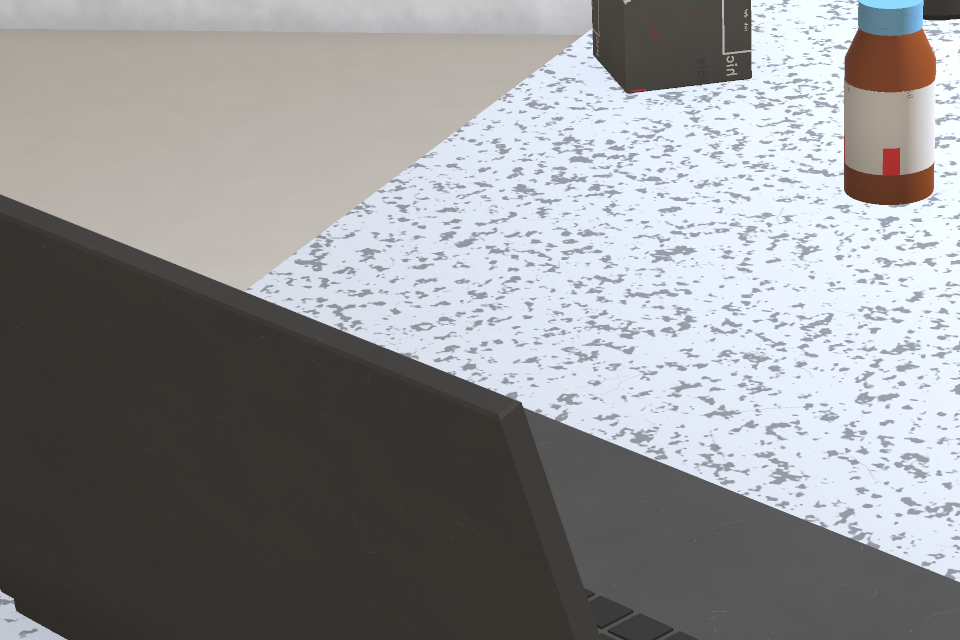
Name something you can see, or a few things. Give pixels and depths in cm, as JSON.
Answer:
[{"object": "bottle", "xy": [889, 105], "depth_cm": 142.5}]

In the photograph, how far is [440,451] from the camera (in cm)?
79.9

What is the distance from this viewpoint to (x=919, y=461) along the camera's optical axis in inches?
47.07

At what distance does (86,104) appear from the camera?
3.819 meters

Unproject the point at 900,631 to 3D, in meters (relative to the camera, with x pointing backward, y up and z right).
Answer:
(-1.050, -0.107, 0.144)

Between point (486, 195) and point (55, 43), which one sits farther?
point (55, 43)

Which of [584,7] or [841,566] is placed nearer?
[841,566]

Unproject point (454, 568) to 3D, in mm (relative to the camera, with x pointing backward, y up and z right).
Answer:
(-835, -68, -7)

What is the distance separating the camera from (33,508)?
103.8 cm

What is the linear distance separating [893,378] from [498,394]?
0.521 meters

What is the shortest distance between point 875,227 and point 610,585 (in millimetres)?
384

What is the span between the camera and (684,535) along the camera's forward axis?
3.680 ft

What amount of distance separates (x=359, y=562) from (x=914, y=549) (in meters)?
0.319

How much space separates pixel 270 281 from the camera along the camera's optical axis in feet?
4.567

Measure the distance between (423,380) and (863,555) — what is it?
0.357 metres

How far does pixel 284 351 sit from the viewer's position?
829 mm

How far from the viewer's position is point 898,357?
1.286 metres

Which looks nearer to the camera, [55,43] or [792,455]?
[792,455]
